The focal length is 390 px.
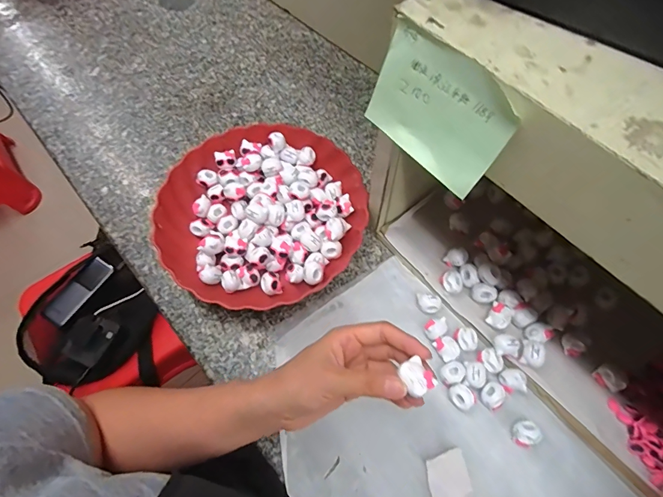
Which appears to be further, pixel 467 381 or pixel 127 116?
pixel 127 116

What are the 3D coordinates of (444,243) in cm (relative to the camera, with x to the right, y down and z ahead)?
(13.5, -0.5, 46.3)

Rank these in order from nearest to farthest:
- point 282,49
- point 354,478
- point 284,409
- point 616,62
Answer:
point 616,62, point 284,409, point 354,478, point 282,49

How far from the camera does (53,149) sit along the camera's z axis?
57.0 cm

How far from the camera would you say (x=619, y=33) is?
21.2 centimetres

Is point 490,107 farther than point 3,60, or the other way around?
point 3,60

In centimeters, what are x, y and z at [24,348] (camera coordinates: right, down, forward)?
(-51.9, 16.9, 65.9)

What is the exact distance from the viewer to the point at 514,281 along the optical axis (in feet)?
1.373

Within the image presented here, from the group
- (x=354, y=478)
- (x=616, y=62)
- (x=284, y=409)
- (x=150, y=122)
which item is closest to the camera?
(x=616, y=62)

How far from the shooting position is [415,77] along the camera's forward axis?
250mm

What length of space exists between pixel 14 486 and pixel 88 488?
34 millimetres

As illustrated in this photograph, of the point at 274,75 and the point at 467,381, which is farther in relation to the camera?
the point at 274,75

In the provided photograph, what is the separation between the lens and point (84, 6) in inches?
28.35

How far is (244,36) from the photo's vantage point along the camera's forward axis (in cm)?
66.7

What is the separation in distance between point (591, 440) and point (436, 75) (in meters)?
0.354

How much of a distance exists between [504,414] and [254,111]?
51.1cm

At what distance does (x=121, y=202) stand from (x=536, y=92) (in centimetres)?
50.2

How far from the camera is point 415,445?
372mm

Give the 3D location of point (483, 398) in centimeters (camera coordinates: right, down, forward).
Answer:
(15.0, 14.9, 38.7)

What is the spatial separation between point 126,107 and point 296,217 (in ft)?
1.162

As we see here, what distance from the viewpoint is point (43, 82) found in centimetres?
63.3

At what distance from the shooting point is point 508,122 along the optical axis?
22.1cm

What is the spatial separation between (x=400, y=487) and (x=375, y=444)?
4.3 cm
